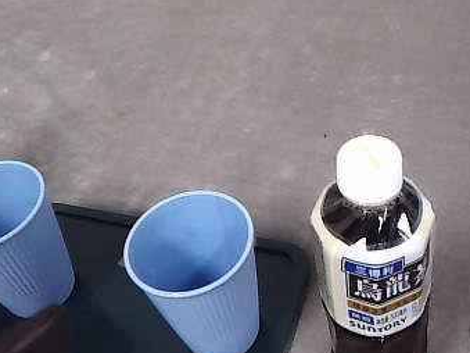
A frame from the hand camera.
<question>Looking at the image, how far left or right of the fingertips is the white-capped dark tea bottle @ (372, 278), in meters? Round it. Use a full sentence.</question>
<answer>The lateral move that lines the hand up with the white-capped dark tea bottle @ (372, 278) is 0.05 m right.</answer>
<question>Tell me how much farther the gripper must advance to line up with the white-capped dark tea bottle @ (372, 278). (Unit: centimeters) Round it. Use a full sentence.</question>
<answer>For the fingertips to be even with the white-capped dark tea bottle @ (372, 278), the arm must advance 16 cm.</answer>
